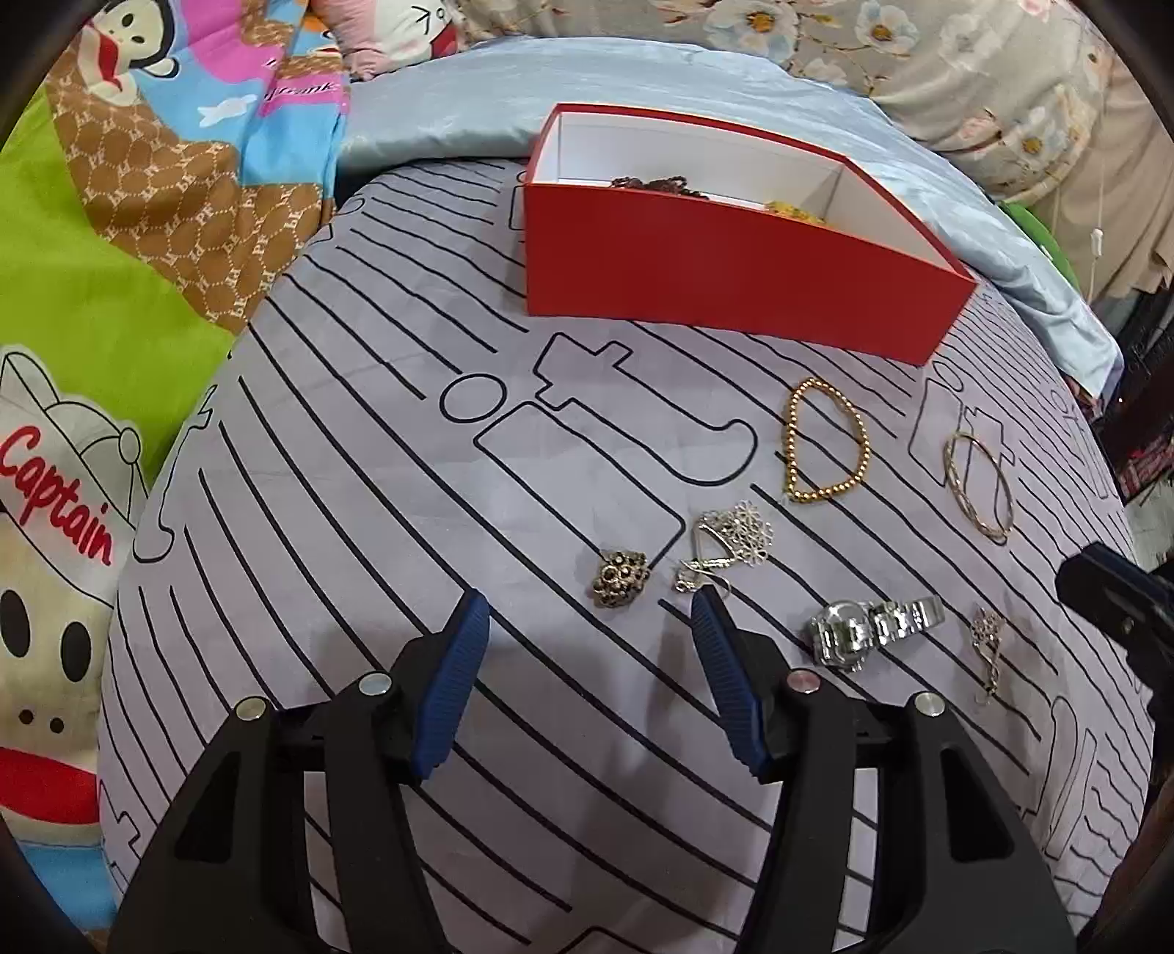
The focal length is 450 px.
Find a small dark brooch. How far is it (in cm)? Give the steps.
Position in the image: (621, 578)
Endpoints: (608, 607), (633, 551)
Apparent size = sqrt((633 - 608)^2 + (607 - 551)^2) = 61 px
Actual size: about 1.9 cm
Distance from the camera = focal length * actual size / apparent size = 450 * 1.9 / 61 = 14.0 cm
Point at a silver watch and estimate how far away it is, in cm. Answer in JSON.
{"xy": [870, 628], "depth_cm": 11.9}
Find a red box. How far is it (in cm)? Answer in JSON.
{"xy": [734, 265], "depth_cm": 16.6}
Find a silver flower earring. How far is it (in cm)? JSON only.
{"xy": [727, 544], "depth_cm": 14.5}
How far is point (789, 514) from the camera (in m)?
0.151
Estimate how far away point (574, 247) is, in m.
0.164
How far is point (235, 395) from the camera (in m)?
0.160
